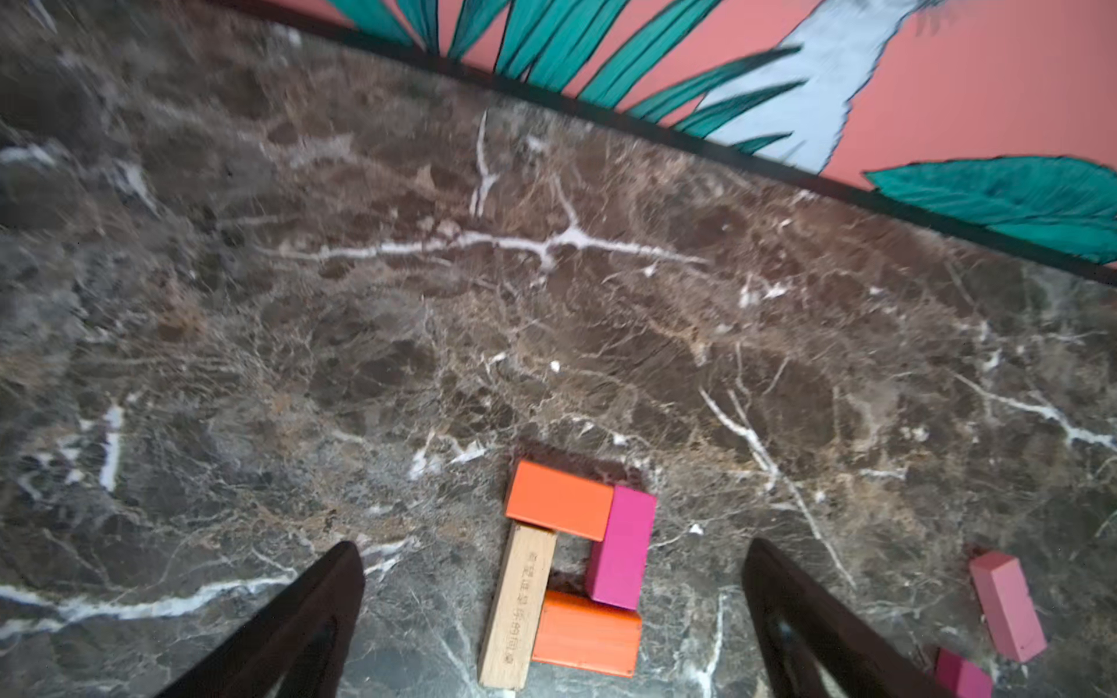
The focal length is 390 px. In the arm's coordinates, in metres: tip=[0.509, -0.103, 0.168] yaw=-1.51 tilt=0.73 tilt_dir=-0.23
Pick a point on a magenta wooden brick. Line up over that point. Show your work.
Magenta wooden brick: at (614, 575)
Going straight down, the gripper lands at: (489, 486)
Offset right in the image: about 0.071 m
Offset up in the image: about -0.046 m
Image right, in the arm's axes = (cos(yaw), sin(yaw)) = (cos(-1.51), sin(-1.51)) = (0.061, -0.998)
Image up, in the arm's axes = (-sin(yaw), cos(yaw)) = (0.998, 0.061)
Move = offset right * image right + offset up * image up = 0.071 * (0.061, -0.998) + (-0.046) * (0.998, 0.061) = (-0.042, -0.074) m
Goal = tip + move = (0.509, -0.103) + (-0.042, -0.074) = (0.467, -0.177) m
Length of the move = sqrt((-0.042)^2 + (-0.074)^2) = 0.085 m
Already lined up (within 0.02 m)? 0.085 >= 0.02, so no
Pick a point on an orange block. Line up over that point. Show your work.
Orange block: at (587, 636)
Going straight down, the gripper lands at: (489, 486)
Offset right in the image: about 0.056 m
Offset up in the image: about -0.075 m
Image right, in the arm's axes = (cos(yaw), sin(yaw)) = (cos(-1.51), sin(-1.51)) = (0.061, -0.998)
Image up, in the arm's axes = (-sin(yaw), cos(yaw)) = (0.998, 0.061)
Move = offset right * image right + offset up * image up = 0.056 * (0.061, -0.998) + (-0.075) * (0.998, 0.061) = (-0.071, -0.060) m
Goal = tip + move = (0.509, -0.103) + (-0.071, -0.060) = (0.438, -0.163) m
Length of the move = sqrt((-0.071)^2 + (-0.060)^2) = 0.093 m
Already lined up (within 0.02 m)? 0.093 >= 0.02, so no
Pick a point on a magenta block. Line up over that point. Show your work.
Magenta block: at (960, 675)
Going straight down, the gripper lands at: (489, 486)
Offset right in the image: about 0.320 m
Offset up in the image: about -0.123 m
Image right, in the arm's axes = (cos(yaw), sin(yaw)) = (cos(-1.51), sin(-1.51)) = (0.061, -0.998)
Image up, in the arm's axes = (-sin(yaw), cos(yaw)) = (0.998, 0.061)
Move = offset right * image right + offset up * image up = 0.320 * (0.061, -0.998) + (-0.123) * (0.998, 0.061) = (-0.103, -0.327) m
Goal = tip + move = (0.509, -0.103) + (-0.103, -0.327) = (0.406, -0.430) m
Length of the move = sqrt((-0.103)^2 + (-0.327)^2) = 0.343 m
Already lined up (within 0.02 m)? 0.343 >= 0.02, so no
